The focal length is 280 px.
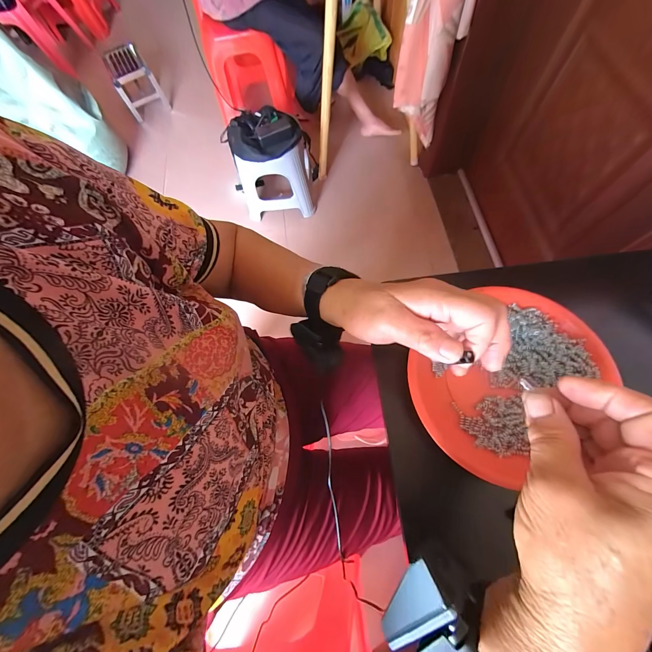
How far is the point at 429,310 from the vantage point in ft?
0.65

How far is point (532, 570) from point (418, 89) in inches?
53.29

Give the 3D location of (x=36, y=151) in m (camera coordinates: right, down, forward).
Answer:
(-0.177, -0.107, 0.174)

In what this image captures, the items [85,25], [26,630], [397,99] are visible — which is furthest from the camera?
[85,25]

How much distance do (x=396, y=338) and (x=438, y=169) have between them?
1481 mm

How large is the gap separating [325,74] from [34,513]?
1449 millimetres

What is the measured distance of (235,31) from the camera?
1.03 m

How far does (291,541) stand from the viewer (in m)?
0.41

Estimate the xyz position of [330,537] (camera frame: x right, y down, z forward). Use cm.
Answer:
(0.7, 31.2, 41.7)

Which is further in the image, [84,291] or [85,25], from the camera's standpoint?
[85,25]

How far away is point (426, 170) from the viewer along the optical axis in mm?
1389

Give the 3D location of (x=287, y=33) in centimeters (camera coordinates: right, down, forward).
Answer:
(-14.7, -110.6, 107.2)

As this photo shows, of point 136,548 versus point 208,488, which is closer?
point 136,548

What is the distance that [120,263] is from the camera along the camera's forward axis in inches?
8.11

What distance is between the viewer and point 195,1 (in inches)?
39.83

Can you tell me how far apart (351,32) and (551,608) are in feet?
7.76

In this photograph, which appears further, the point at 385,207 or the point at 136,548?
the point at 385,207

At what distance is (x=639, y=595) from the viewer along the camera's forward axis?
119 millimetres

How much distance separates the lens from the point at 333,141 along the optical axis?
1591 mm

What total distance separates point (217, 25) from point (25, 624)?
1.54 m

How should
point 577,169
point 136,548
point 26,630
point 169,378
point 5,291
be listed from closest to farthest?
point 26,630
point 5,291
point 136,548
point 169,378
point 577,169

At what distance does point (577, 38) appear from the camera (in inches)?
28.73

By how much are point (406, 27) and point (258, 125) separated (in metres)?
0.57
